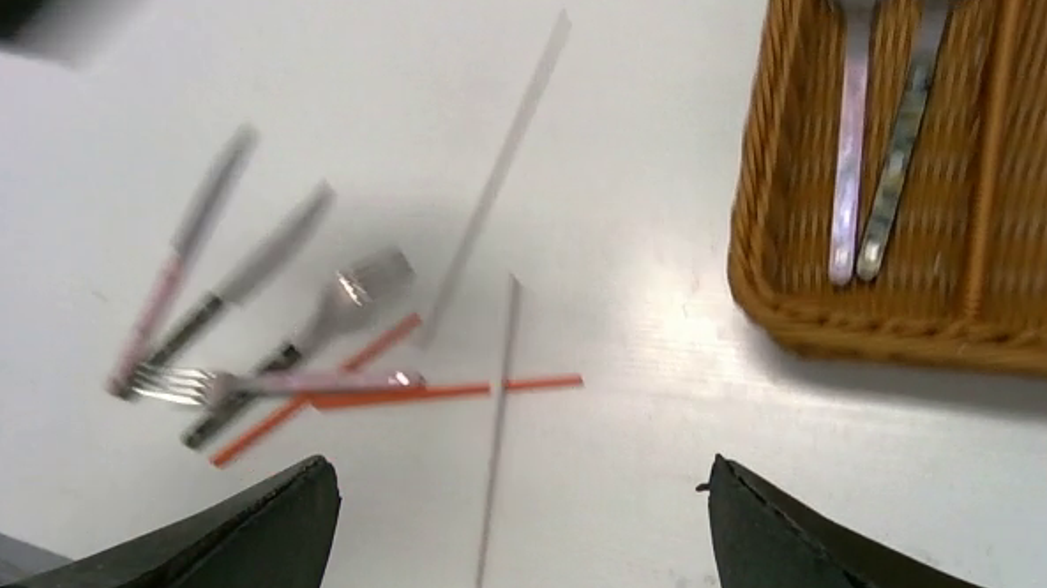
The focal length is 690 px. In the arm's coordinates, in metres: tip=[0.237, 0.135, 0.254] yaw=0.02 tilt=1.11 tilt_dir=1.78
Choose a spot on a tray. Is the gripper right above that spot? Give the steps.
Tray: at (1007, 290)
Where the gripper would land: (704, 508)
Offset right in the picture ≈ 0.149 m
Offset up in the picture ≈ 0.100 m
Picture right, in the arm's axes = (cos(yaw), sin(yaw)) = (cos(0.02), sin(0.02)) = (1.000, 0.020)
Picture up, in the arm's axes = (-sin(yaw), cos(yaw)) = (-0.020, 1.000)
Move = offset right × picture right + offset up × picture up = 0.149 × (1.000, 0.020) + 0.100 × (-0.020, 1.000) = (0.147, 0.103) m
New position = tip + move = (0.237, 0.135) + (0.147, 0.103) = (0.384, 0.238) m
Distance to move = √(0.147² + 0.103²) = 0.179 m
Lined up (within 0.02 m)? 0.179 ≥ 0.02, so no
